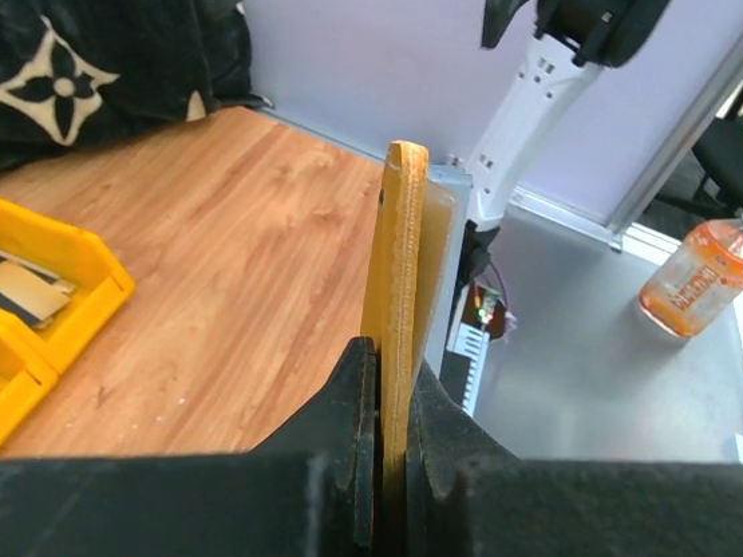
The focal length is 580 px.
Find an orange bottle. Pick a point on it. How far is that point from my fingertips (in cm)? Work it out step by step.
Where the fingertips would meet: pixel (393, 354), depth ≈ 14.9 cm
Orange bottle: pixel (714, 263), depth ≈ 72.1 cm
Ahead = object depth - fingertip depth = 72.1 - 14.9 = 57.2 cm
Right of the fingertips ≈ 40.0 cm
Down from the fingertips ≈ -4.2 cm
Total distance = sqrt(ahead^2 + right^2 + down^2) = sqrt(57.2^2 + 40.0^2 + (-4.2)^2) = 69.9 cm
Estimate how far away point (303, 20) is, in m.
0.864
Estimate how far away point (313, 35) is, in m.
0.875
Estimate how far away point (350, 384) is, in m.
0.112
